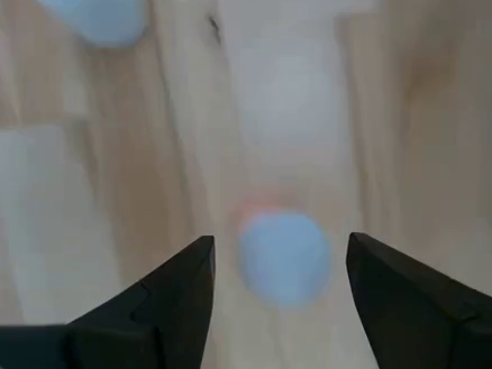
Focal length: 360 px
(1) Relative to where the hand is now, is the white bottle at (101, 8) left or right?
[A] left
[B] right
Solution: [A]
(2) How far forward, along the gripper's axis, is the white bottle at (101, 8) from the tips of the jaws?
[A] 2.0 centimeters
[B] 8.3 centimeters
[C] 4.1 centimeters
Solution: [C]
